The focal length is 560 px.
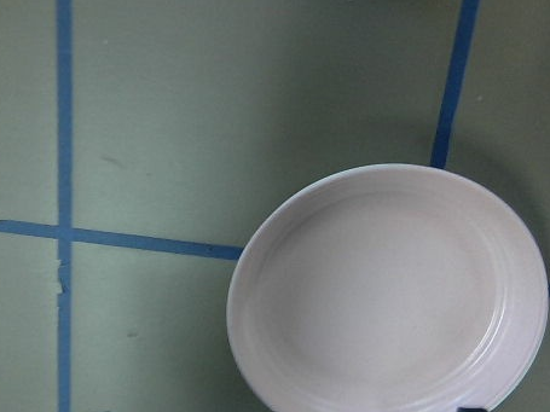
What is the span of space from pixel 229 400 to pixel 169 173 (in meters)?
0.178

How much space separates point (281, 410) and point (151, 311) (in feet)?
0.376

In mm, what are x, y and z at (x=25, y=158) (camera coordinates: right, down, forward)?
(-169, -32, 372)

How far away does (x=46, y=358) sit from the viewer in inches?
16.13

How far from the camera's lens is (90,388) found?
416 millimetres

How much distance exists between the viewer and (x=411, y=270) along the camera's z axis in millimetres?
383

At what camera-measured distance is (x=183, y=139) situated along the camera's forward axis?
36.9 centimetres

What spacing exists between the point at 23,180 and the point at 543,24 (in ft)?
1.136

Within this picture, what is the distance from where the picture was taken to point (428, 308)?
390mm

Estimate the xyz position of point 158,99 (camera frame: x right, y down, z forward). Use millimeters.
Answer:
(-75, -69, 362)

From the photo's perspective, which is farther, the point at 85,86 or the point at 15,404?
the point at 15,404

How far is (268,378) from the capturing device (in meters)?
0.386

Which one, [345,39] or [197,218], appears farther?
[197,218]

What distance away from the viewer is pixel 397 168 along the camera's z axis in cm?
34.1

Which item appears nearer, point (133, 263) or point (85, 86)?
point (85, 86)

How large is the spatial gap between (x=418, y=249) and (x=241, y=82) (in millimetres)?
160

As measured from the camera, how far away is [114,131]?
1.205 ft

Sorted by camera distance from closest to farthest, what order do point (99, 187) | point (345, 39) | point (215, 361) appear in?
point (345, 39), point (99, 187), point (215, 361)

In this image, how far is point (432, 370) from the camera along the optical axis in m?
0.400

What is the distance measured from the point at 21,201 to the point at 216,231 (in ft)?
0.452

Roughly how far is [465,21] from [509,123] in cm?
7.0

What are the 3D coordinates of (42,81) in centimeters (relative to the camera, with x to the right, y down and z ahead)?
(-15.1, -8.1, 35.9)

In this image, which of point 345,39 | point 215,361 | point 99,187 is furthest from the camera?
point 215,361
